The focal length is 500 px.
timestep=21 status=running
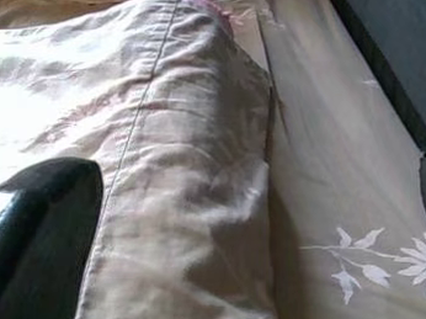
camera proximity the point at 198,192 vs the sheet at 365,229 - the point at 198,192
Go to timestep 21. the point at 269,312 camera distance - 31.1 cm
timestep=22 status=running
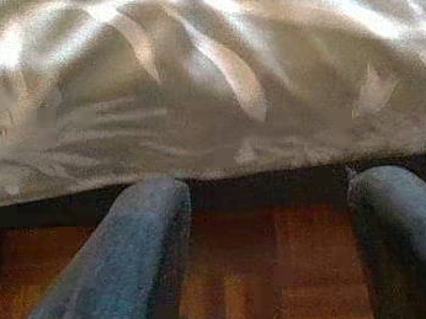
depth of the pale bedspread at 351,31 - 32.7 cm
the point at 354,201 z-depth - 9.8 cm
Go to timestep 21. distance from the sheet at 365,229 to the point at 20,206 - 39.7 cm
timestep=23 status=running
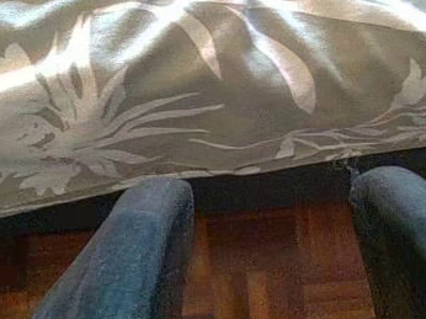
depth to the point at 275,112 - 39.3 cm
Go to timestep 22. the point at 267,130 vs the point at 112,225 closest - the point at 112,225
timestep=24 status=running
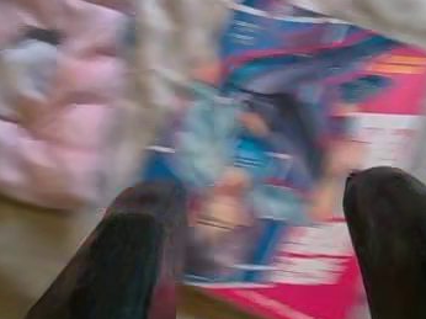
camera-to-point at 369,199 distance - 9.2 cm
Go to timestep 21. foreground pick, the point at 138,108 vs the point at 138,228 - the point at 138,228
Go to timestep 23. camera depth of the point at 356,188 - 10.0 cm
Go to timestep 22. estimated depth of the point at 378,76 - 34.7 cm
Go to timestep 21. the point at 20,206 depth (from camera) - 7.3 cm
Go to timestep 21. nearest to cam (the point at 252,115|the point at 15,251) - the point at 15,251
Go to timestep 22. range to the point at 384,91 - 35.7 cm
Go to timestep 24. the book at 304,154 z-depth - 30.4 cm
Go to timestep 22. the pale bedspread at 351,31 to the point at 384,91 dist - 5.8 cm
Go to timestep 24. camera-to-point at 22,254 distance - 30.5 cm
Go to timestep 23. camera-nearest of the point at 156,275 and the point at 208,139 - the point at 156,275
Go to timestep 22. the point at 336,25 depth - 32.5 cm
